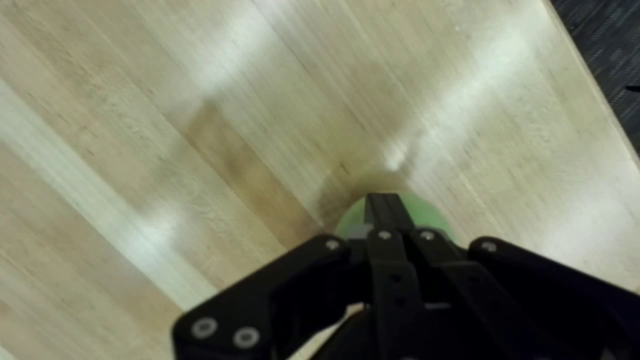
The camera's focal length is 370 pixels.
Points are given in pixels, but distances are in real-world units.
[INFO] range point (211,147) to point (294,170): 5 centimetres
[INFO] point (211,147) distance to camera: 21 centimetres
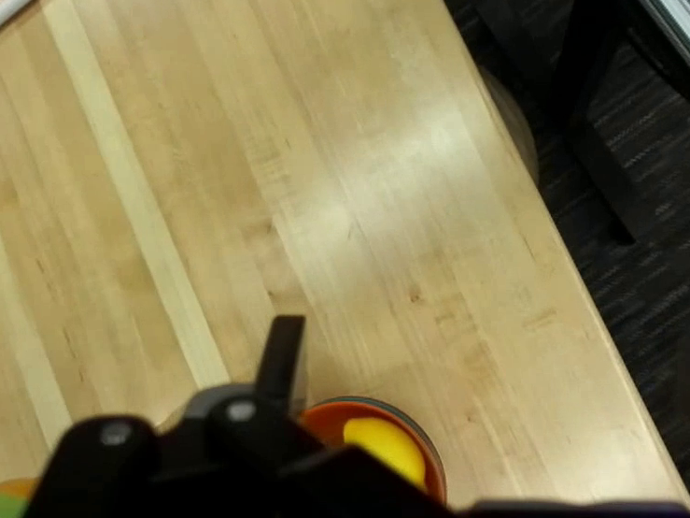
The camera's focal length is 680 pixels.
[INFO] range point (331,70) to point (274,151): 7 centimetres
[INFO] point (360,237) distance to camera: 50 centimetres
